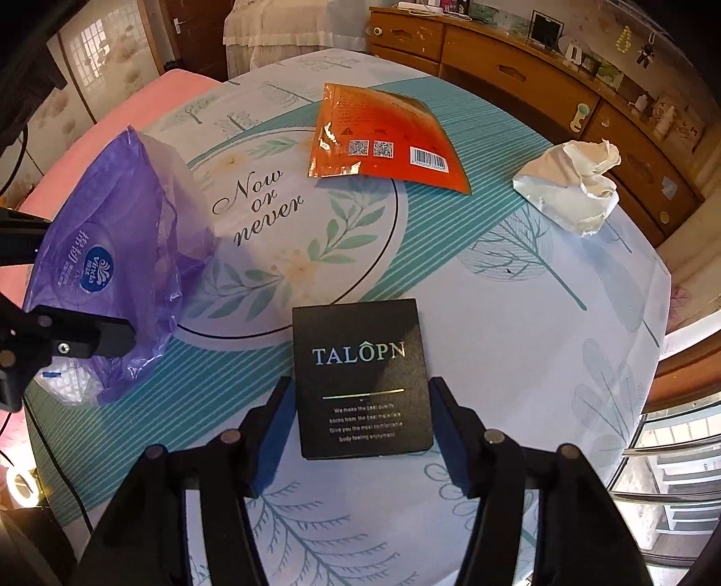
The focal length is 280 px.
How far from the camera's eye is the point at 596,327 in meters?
0.134

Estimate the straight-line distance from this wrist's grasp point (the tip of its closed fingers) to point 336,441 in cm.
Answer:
3.0

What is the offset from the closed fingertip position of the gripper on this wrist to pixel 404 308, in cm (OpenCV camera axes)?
(2.0, -3.8, 0.2)

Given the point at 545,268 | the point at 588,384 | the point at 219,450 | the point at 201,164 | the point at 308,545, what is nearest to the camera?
the point at 219,450

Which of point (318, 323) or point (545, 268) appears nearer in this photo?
point (318, 323)

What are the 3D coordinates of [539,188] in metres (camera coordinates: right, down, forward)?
(0.127, -0.087, 0.153)

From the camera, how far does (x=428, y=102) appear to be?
0.762 ft

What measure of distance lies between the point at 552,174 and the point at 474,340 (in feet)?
0.407

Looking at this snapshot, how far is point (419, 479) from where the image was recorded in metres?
0.108

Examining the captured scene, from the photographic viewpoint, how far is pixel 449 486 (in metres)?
0.106

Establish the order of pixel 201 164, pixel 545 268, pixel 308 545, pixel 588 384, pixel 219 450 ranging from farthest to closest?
pixel 201 164 → pixel 545 268 → pixel 588 384 → pixel 308 545 → pixel 219 450

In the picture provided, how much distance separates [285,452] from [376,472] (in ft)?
0.141

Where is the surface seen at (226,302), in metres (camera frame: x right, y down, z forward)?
(-0.075, -0.005, 0.142)

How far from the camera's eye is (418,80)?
26.2cm

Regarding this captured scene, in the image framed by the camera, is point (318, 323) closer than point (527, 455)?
No

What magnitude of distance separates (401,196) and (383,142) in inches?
1.60

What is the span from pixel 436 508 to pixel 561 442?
0.078 m

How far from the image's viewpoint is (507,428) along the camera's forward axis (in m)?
0.115

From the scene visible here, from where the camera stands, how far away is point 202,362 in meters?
0.129

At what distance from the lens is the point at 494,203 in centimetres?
17.0

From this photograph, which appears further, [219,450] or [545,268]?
[545,268]

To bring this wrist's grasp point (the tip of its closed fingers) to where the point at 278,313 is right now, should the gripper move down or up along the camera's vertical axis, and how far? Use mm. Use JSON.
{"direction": "up", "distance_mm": 35}

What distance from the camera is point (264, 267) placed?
0.150 meters

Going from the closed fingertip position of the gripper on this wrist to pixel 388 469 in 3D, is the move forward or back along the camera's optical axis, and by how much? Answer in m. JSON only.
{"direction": "back", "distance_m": 0.019}

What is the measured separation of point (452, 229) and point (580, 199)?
0.304ft

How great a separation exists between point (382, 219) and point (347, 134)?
69 millimetres

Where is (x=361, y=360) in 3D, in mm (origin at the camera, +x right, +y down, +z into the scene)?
(0, 22, 123)
